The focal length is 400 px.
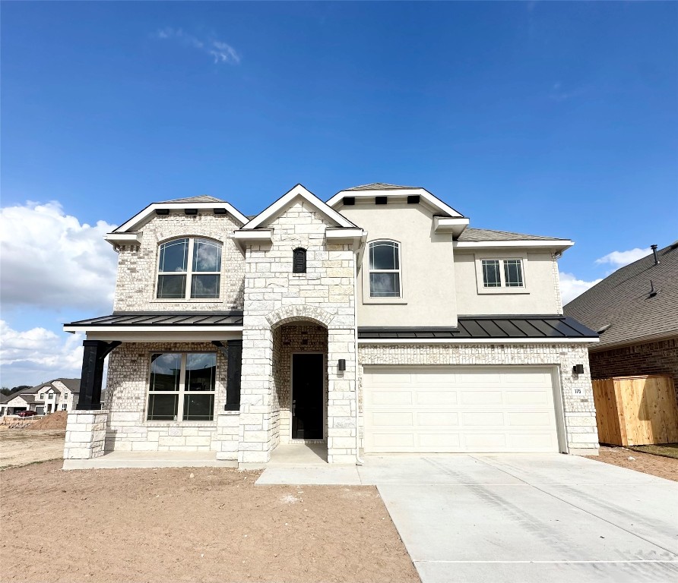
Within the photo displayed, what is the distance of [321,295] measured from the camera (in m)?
9.94

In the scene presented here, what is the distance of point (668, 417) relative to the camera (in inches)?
462

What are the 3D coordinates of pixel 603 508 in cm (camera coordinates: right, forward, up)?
(405, 621, -334)

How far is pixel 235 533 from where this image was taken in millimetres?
5344

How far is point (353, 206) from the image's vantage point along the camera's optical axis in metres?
13.0

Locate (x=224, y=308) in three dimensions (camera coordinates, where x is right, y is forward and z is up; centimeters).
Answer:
(-348, 1232, -52)

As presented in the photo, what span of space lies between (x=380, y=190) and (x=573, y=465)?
9012 millimetres

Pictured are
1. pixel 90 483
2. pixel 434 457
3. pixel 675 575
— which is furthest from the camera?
pixel 434 457

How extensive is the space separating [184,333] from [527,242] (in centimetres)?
1098

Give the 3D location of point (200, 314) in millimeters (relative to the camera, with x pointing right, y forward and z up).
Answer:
(-4143, 12086, -692)

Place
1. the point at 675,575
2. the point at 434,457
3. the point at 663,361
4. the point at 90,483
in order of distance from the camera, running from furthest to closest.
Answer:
1. the point at 663,361
2. the point at 434,457
3. the point at 90,483
4. the point at 675,575

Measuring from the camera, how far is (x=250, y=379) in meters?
9.50

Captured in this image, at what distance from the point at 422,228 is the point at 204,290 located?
23.4 ft

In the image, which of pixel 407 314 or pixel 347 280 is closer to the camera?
pixel 347 280

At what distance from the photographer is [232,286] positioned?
1247 centimetres

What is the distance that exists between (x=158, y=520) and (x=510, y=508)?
5.26m

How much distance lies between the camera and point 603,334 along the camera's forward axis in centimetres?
1447

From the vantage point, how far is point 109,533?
5.44 m

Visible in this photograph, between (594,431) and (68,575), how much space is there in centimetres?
1150

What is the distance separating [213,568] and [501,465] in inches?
280

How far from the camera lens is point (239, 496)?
7.00m

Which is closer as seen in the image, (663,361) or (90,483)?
(90,483)

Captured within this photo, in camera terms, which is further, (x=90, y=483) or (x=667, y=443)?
(x=667, y=443)
